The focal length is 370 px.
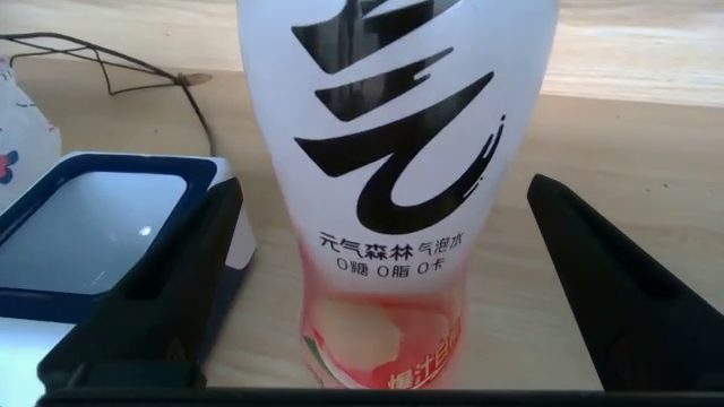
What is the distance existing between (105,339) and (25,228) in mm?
139

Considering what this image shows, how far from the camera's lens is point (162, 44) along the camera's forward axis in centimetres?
51.3

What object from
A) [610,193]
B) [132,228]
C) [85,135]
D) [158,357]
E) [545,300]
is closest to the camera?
[158,357]

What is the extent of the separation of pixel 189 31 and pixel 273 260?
0.41 m

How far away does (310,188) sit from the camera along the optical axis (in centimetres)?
7.7

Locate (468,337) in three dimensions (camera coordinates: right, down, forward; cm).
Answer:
(5.3, 6.7, 18.3)

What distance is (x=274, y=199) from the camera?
27.1 centimetres

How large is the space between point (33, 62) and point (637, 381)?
77.1 cm

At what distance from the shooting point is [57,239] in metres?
0.15

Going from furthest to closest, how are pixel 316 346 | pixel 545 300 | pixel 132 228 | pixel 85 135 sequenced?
pixel 85 135, pixel 545 300, pixel 132 228, pixel 316 346

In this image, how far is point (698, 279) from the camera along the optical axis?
8.05 inches

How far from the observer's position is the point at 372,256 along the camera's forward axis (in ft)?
0.28

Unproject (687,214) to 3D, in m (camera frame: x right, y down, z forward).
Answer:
(0.213, 0.008, 0.243)

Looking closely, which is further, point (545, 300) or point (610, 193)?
point (610, 193)

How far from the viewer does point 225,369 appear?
0.17 meters

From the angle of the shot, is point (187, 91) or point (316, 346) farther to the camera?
point (187, 91)

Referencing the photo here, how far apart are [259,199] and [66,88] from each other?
39.1 centimetres

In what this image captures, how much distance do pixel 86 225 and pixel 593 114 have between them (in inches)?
15.71

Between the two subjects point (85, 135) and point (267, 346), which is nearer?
point (267, 346)

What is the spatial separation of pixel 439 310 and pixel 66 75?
620 mm

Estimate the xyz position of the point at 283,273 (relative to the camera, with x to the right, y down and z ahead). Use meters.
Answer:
(-0.046, 0.041, 0.216)

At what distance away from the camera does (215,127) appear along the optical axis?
0.37m

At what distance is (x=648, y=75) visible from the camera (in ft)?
1.17
